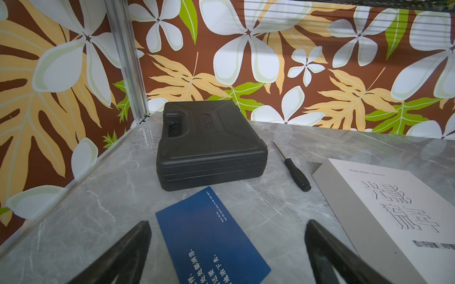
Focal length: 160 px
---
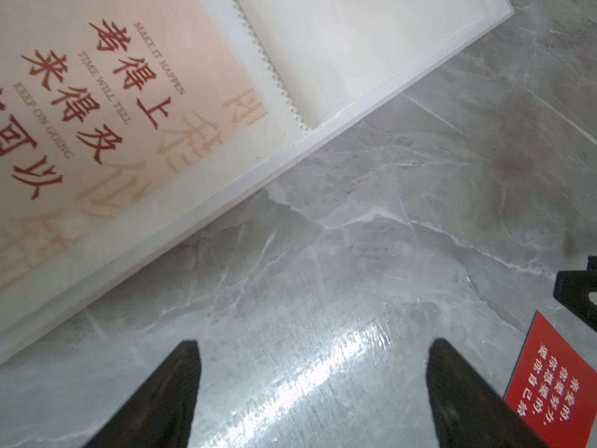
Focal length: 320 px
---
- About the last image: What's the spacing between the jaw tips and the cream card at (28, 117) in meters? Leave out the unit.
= 0.142
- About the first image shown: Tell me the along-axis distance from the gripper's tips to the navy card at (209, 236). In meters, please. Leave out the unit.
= 0.076
